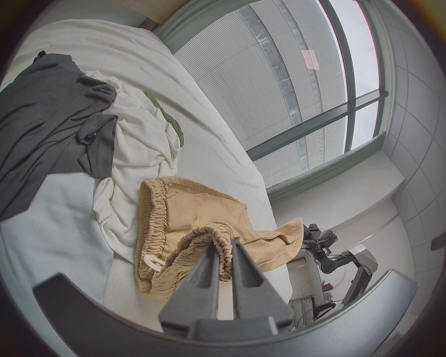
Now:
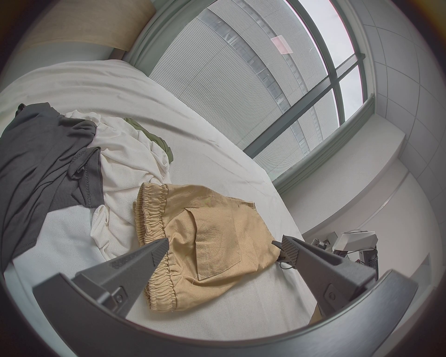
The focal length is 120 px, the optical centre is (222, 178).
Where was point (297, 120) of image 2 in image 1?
[305, 136]
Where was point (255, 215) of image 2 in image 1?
[246, 217]
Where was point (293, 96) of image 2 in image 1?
[307, 112]
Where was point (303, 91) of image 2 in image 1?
[317, 110]
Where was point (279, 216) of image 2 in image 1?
[265, 222]
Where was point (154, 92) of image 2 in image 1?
[176, 72]
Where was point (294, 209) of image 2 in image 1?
[280, 221]
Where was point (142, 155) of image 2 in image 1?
[158, 135]
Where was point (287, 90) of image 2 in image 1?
[303, 104]
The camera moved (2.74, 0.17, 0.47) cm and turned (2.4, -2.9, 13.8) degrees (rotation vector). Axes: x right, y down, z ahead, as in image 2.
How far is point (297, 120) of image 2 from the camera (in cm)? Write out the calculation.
Same point in image 1: (305, 136)
Lens distortion: too large to triangulate
Estimated depth ≈ 122.8 cm
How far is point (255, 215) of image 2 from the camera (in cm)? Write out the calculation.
Same point in image 1: (246, 217)
Lens distortion: small
Corrected for the turn = (246, 217) rotated by (-2.4, 2.9, -13.8) degrees = (262, 215)
Disparity in x = 262 − 255 = 7 px, too small to triangulate
Estimated depth ≈ 48.3 cm
